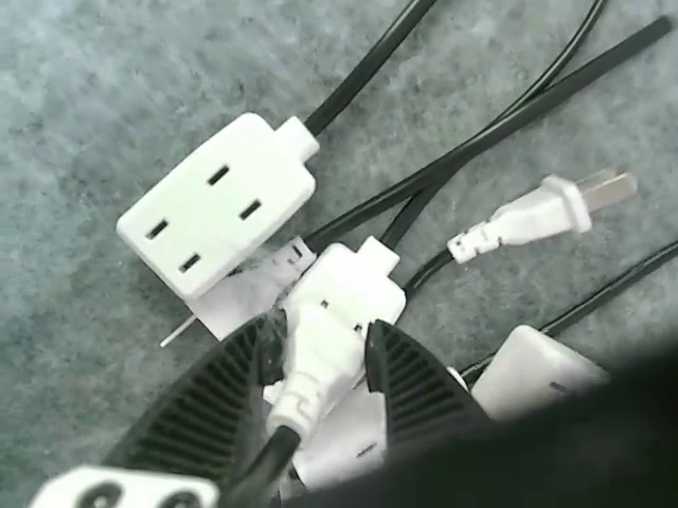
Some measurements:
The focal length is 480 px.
What's the distance to the spot at pixel x=496, y=107 from the camera position? I need it in inches.
=> 5.7 inches
Can you measure the spot at pixel x=564, y=77 to the spot at pixel x=496, y=107? I need it in inches.
=> 0.8 inches
Work out how far the spot at pixel x=663, y=58 is from the camera's viewpoint. I need it in inches.
=> 5.7 inches
I need to know: is the spot at pixel x=477, y=140 over 9.8 inches from the camera? Yes or no?
=> No
Which is the more distant of the spot at pixel x=576, y=215 and the spot at pixel x=179, y=460?
=> The spot at pixel x=576, y=215
